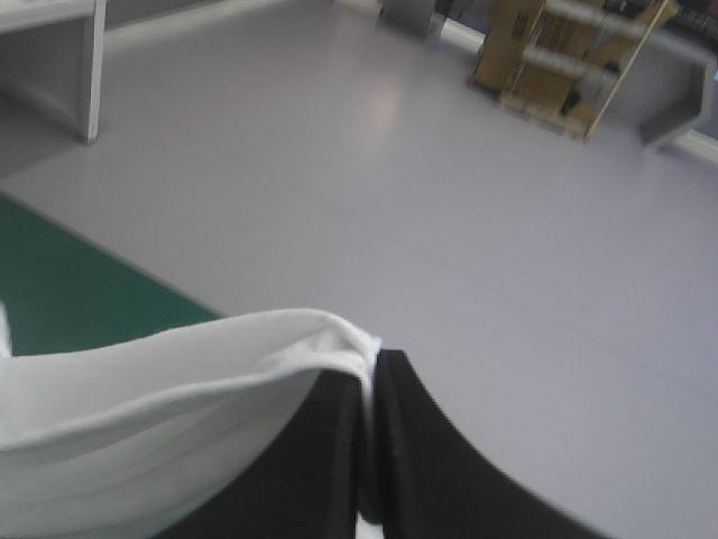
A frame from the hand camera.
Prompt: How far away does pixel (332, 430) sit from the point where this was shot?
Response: 0.085 meters or so.

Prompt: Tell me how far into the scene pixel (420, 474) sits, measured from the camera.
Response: Pixel (420, 474) sits about 0.073 meters away.

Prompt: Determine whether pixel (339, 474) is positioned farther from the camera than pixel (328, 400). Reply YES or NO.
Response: NO

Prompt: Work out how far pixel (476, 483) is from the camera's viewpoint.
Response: Pixel (476, 483) sits about 0.071 meters away.

